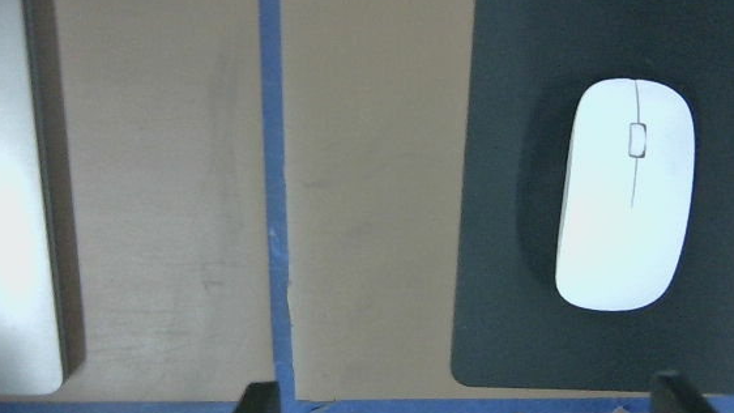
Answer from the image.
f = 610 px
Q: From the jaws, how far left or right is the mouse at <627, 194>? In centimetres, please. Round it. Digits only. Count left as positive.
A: -8
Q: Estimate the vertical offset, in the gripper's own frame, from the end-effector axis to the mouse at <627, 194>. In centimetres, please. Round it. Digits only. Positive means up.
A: 3
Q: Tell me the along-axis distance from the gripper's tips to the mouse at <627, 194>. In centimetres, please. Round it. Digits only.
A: 12
